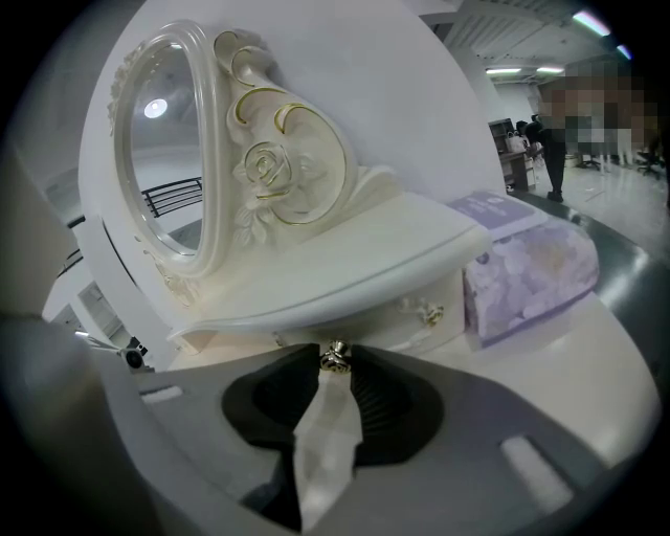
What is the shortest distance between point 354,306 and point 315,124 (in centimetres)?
17.6

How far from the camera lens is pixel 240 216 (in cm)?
20.6

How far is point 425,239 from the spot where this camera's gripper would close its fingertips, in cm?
9.1

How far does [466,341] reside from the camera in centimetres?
9.1

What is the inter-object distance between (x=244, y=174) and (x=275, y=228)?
84mm

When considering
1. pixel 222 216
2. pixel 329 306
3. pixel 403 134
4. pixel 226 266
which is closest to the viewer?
pixel 329 306

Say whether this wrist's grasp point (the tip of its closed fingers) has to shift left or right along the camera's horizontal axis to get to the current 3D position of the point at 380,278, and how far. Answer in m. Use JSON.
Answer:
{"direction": "right", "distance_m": 0.024}

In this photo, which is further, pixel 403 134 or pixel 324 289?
pixel 403 134

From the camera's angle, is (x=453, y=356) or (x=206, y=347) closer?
(x=453, y=356)

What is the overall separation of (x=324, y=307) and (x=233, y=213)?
223mm

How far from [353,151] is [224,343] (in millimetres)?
438

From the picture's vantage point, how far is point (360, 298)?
6.2cm

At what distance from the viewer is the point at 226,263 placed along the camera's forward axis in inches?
10.30

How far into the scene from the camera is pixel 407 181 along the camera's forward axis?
16.1 cm

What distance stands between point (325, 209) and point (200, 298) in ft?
1.50

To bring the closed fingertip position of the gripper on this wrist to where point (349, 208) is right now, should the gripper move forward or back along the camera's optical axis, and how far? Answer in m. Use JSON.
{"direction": "forward", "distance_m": 0.065}

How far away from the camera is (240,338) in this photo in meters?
0.29

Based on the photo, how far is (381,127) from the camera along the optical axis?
0.451 ft

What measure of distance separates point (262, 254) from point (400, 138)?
0.25 m

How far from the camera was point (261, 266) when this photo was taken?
24.8 centimetres

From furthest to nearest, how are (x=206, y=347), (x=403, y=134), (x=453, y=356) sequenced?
(x=206, y=347)
(x=403, y=134)
(x=453, y=356)

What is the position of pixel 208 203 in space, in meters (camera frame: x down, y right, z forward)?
(-0.096, -0.188, 0.186)

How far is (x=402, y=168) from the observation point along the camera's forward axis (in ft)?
0.51

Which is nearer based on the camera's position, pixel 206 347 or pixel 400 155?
pixel 400 155

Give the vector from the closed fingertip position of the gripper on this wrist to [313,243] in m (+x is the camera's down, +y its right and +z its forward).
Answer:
(-0.084, -0.021, 0.085)

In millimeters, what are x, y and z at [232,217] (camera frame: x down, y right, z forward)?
(-77, -155, 206)

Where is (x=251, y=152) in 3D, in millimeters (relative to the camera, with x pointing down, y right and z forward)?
(-132, -96, 142)
